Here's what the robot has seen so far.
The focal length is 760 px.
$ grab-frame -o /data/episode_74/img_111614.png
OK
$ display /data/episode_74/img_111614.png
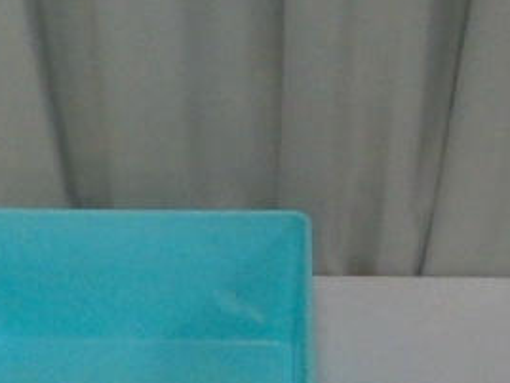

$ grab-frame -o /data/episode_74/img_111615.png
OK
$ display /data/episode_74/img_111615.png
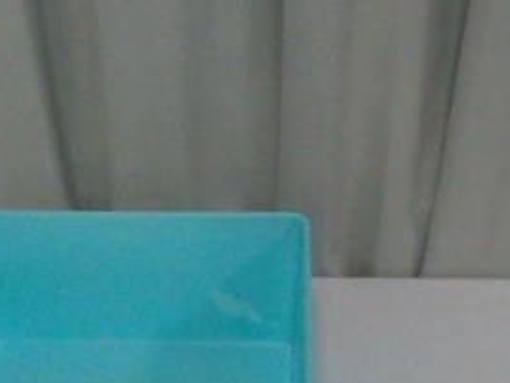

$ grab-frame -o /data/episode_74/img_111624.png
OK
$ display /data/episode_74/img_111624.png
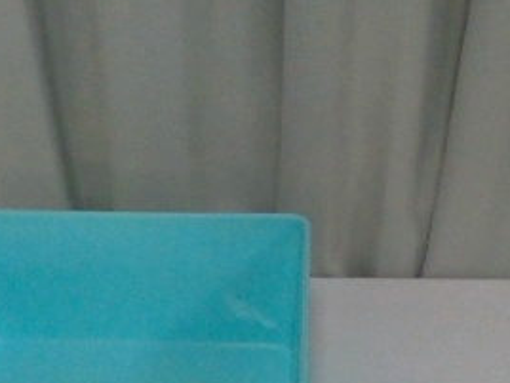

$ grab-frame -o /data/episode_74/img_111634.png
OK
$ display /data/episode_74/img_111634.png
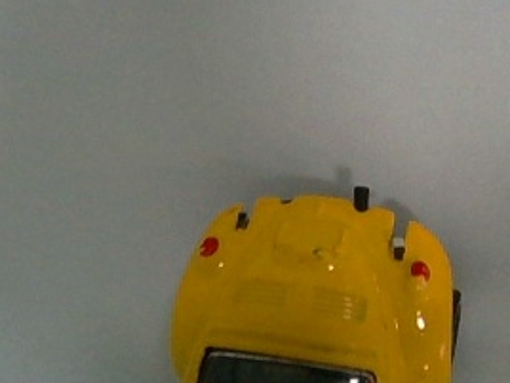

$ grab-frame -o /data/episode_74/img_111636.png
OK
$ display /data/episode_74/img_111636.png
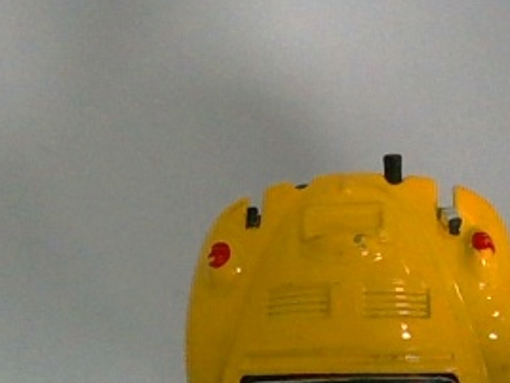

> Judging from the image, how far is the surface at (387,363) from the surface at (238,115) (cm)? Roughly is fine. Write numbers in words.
Twelve centimetres
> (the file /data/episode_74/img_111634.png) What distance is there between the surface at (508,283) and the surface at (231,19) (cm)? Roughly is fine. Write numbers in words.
Six centimetres
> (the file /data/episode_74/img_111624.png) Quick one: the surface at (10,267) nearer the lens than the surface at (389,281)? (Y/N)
Y
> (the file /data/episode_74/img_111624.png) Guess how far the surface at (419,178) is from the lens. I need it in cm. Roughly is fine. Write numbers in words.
Fifty-eight centimetres
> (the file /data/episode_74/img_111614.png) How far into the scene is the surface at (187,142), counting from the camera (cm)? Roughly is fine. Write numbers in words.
Fifty-six centimetres
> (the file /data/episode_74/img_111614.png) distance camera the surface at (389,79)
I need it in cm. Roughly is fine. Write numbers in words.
Fifty-four centimetres
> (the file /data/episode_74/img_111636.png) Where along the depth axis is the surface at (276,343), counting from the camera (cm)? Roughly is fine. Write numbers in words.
Eight centimetres
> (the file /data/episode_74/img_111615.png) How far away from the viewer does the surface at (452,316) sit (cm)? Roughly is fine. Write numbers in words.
Fifty-eight centimetres
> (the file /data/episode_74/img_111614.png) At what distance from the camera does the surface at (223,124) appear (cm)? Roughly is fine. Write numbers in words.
Fifty-six centimetres
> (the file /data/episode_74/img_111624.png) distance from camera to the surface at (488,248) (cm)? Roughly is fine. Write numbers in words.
Sixty centimetres
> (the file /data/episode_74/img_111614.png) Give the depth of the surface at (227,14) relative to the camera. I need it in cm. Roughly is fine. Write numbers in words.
Fifty-two centimetres
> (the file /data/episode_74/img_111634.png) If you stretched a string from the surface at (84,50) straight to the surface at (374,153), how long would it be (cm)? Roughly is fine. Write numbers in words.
Five centimetres
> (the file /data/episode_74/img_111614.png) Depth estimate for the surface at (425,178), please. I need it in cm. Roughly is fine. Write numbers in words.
Fifty-eight centimetres
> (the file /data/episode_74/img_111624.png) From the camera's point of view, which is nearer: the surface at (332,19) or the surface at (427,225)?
The surface at (332,19)
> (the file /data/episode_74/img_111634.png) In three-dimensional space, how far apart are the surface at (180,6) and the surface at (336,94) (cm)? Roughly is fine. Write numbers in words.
Three centimetres
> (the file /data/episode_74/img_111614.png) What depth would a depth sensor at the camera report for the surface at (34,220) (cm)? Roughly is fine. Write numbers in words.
Fifty-one centimetres
